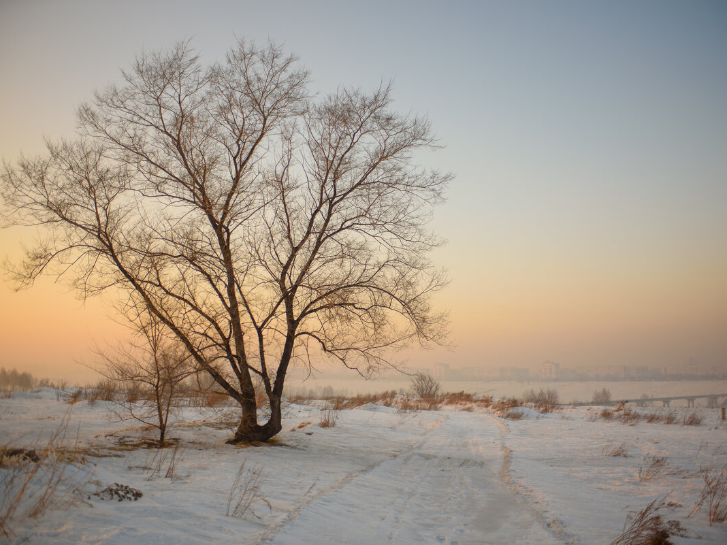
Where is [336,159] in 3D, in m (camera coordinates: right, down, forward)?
(-0.63, -2.67, 9.84)

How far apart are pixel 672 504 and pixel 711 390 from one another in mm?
60608

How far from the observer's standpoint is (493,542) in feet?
15.4

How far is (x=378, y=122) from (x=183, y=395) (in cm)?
749

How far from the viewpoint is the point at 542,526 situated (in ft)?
16.9

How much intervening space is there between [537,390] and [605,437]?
2623 cm

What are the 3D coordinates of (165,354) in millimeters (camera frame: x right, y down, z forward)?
(-3801, 1587, 8139)

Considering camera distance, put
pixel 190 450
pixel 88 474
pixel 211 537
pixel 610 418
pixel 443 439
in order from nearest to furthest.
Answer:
pixel 211 537 < pixel 88 474 < pixel 190 450 < pixel 443 439 < pixel 610 418

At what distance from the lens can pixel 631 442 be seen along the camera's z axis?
39.2ft

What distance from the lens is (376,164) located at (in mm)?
9971

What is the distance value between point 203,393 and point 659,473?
364 inches

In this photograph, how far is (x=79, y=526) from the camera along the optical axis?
3.82m

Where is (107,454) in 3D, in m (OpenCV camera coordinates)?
(-4.17, 2.98, 6.93)

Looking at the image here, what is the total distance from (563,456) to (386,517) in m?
6.71

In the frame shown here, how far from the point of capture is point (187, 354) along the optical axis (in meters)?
8.50

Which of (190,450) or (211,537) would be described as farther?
(190,450)

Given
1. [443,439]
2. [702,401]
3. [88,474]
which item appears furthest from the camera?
[702,401]

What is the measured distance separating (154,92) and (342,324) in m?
6.66

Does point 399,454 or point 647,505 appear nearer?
point 647,505

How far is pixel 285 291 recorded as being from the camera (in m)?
9.08

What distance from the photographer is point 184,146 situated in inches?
370

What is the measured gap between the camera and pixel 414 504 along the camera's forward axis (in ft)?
20.0

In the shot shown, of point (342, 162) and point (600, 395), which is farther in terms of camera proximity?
point (600, 395)
